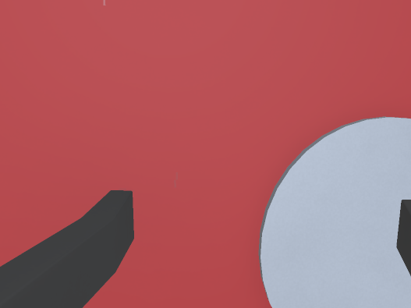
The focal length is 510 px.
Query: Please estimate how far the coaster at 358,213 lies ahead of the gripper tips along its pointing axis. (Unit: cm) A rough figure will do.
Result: 2 cm
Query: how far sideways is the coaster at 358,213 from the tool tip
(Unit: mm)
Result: right 30 mm
